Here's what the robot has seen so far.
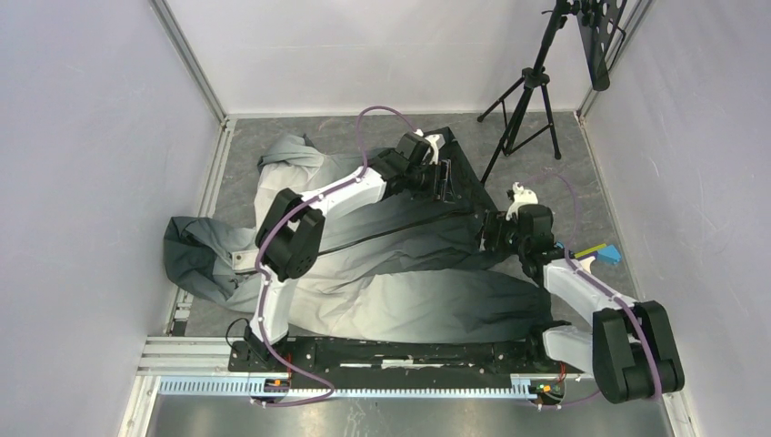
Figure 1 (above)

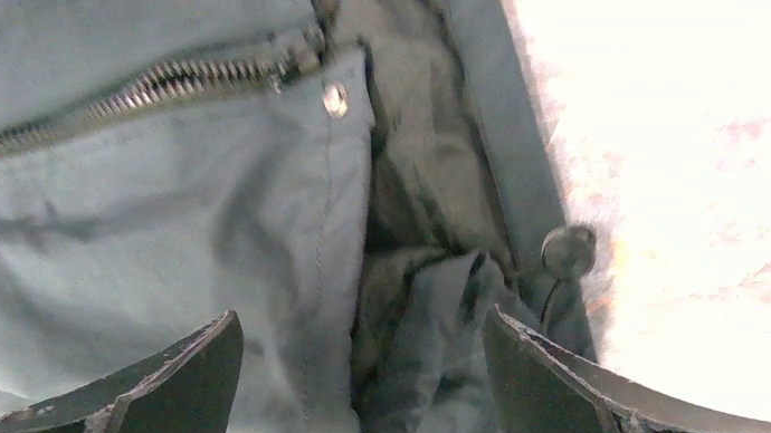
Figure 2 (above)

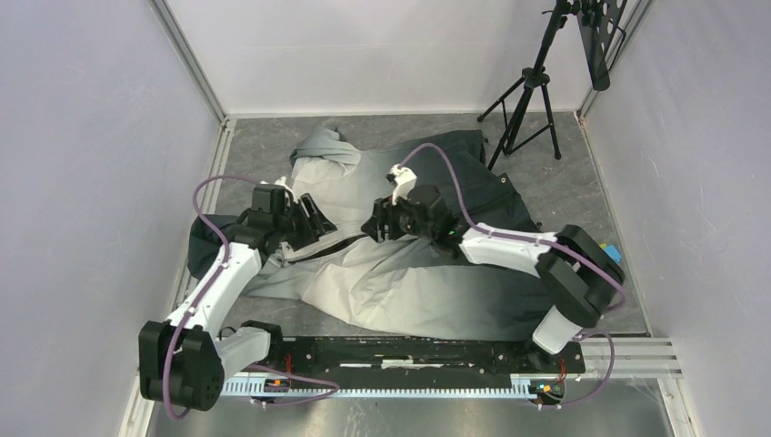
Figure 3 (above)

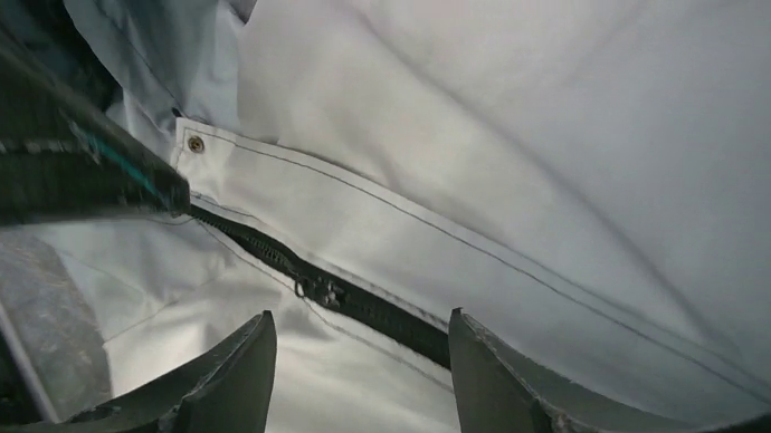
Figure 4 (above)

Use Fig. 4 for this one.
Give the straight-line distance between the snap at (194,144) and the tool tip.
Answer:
~9.1 inches.
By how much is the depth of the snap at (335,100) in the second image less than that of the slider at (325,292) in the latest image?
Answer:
2.2 inches.
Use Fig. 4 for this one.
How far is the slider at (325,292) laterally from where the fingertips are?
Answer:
Left 0.7 inches.
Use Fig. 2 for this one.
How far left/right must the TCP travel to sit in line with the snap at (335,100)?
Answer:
Left 0.4 inches.
